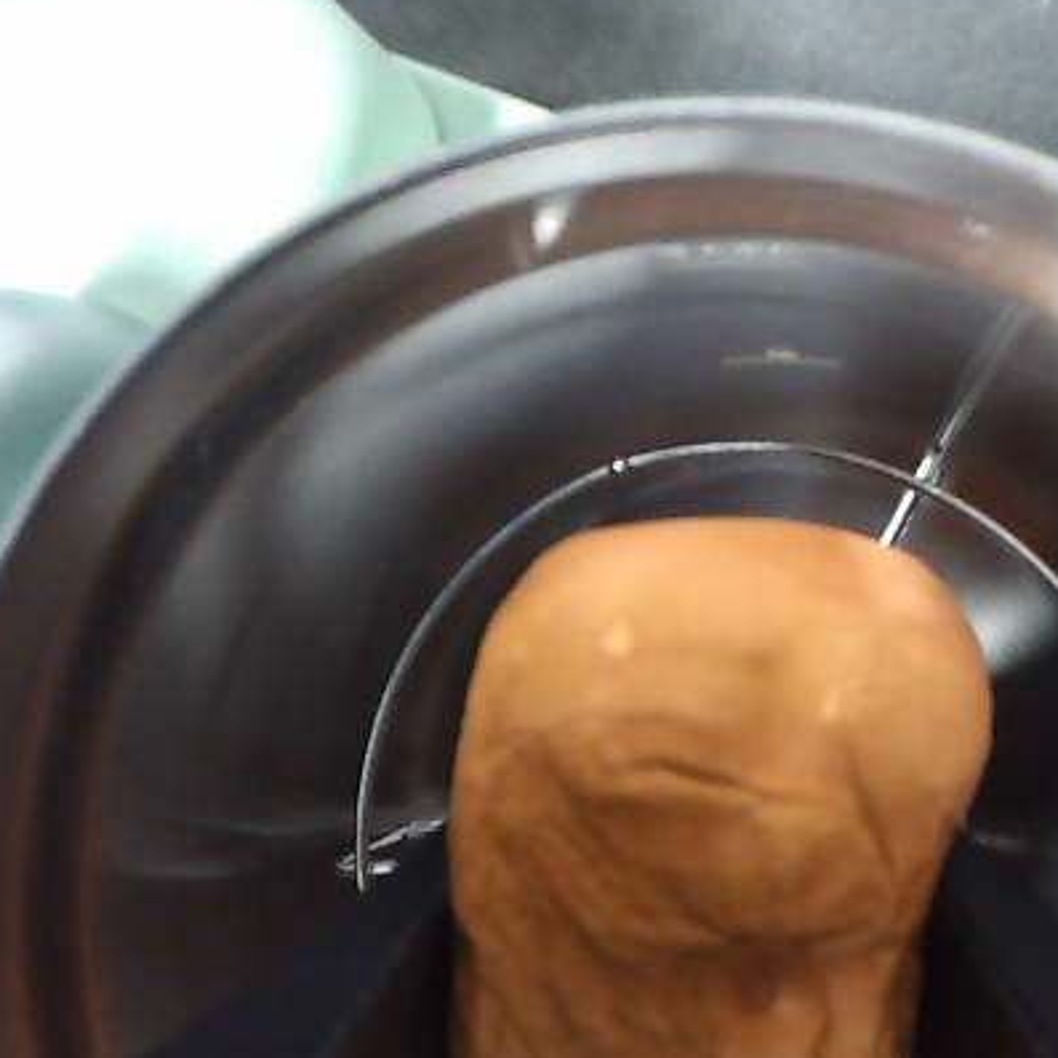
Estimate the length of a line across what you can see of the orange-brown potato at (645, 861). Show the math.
True size: about 4.0 cm
Edge pixels: (453, 856), (935, 870)
Size in the image = sqrt((935 - 453)^2 + (870 - 856)^2) = 482 px
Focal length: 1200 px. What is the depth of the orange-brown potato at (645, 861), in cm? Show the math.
Distance = focal length * true size / size in the image = 1200 * 4.0 / 482 = 10.0 cm
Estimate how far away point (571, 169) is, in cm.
10.3
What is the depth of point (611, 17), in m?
0.259
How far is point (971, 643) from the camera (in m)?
0.102
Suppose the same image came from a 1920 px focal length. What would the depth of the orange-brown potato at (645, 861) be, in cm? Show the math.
Distance = focal length * true size / size in the image = 1920 * 4.0 / 482 = 15.9 cm
